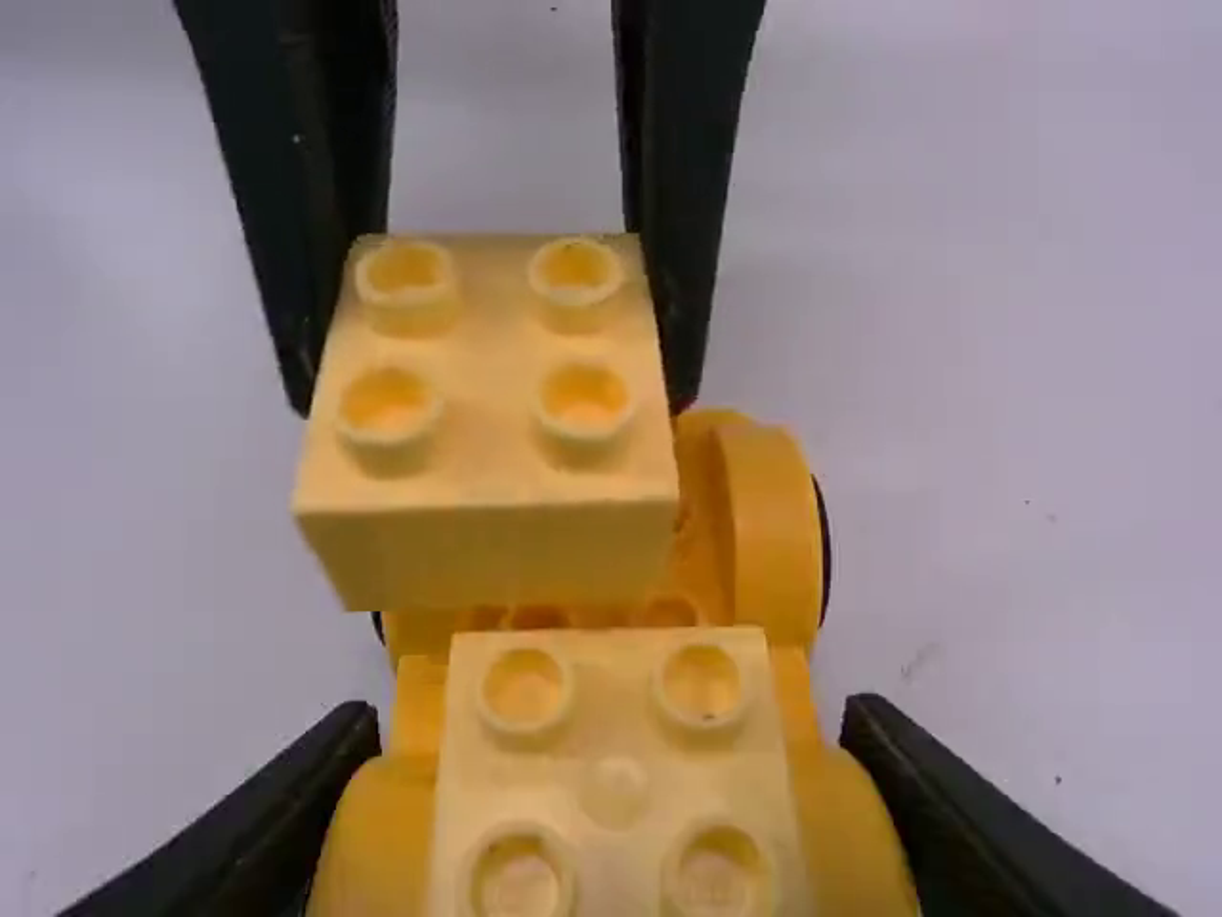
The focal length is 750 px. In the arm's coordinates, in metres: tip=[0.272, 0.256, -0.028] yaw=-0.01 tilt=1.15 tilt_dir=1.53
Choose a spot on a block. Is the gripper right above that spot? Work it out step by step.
Block: pixel (489, 447)
Spot straight below the gripper: (618, 741)
Gap right in the image ~ -0.013 m
Gap up in the image ~ 0.008 m
Image right, in the arm's axes = (cos(yaw), sin(yaw)) = (cos(-0.01), sin(-0.01)) = (1.000, -0.010)
Image up, in the arm's axes = (-sin(yaw), cos(yaw)) = (0.010, 1.000)
Move = gap right * image right + gap up * image up = -0.013 * (1.000, -0.010) + 0.008 * (0.010, 1.000) = (-0.013, 0.008) m
Target = tip + move = (0.272, 0.256) + (-0.013, 0.008) = (0.259, 0.264) m
Length of the move = sqrt((-0.013)**2 + 0.008**2) = 0.015 m
Lined up (within 0.02 m)? 0.015 < 0.02, so yes
